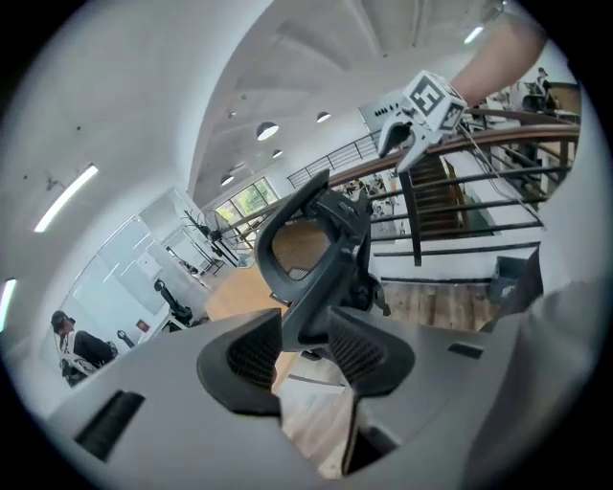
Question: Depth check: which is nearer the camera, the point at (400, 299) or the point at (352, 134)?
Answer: The point at (400, 299).

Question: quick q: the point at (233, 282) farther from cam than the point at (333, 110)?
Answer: No.

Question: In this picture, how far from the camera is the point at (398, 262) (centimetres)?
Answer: 117.2 centimetres.

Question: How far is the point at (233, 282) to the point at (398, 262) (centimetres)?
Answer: 143.0 centimetres.

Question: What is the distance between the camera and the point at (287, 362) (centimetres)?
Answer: 40.2 centimetres.

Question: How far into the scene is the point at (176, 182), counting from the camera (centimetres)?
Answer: 222.8 centimetres.

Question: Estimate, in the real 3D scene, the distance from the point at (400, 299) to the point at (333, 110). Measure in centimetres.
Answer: 642.6 centimetres.

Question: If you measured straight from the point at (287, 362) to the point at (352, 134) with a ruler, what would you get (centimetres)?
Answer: 679.5 centimetres.

